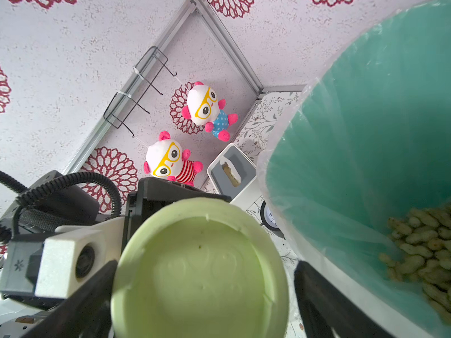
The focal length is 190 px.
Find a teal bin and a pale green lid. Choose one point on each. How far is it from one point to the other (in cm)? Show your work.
Teal bin: pixel (374, 150), depth ≈ 22.9 cm
Pale green lid: pixel (196, 302), depth ≈ 8.3 cm
Offset across the image ≈ 22.0 cm
Depth offset = 22.9 - 8.3 = 14.6 cm
Total distance = sqrt(offset across the image^2 + depth offset^2) = sqrt(22.0^2 + 14.6^2) = 26.4 cm
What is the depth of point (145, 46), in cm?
56.7
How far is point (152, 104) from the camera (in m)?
0.612
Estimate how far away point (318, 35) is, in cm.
45.7
